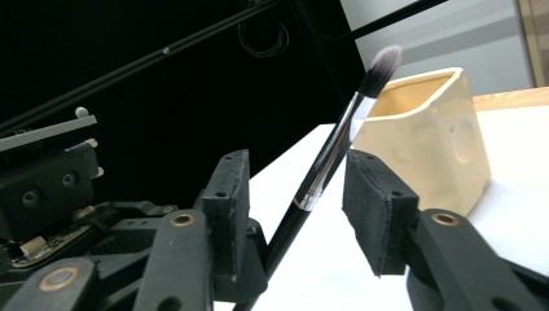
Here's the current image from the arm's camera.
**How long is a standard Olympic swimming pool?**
50 metres

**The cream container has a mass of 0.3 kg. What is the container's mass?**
The container's mass is 0.3 kg.

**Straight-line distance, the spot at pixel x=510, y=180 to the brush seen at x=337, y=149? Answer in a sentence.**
Going straight from the spot at pixel x=510, y=180 to the brush seen at x=337, y=149 covers 245 mm.

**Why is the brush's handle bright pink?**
The brush's handle isn't pink; it is black with silver parts.

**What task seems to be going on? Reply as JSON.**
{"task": "putting a brush into or taking it out of a container"}

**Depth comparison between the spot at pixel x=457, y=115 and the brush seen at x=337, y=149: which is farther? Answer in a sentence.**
When the spot at pixel x=457, y=115 and the brush seen at x=337, y=149 are compared by camera distance, the farther is the spot at pixel x=457, y=115.

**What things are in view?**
A black-handled brush, a cream open-topped container, a white surface, a black backdrop and black gripper parts are in view.

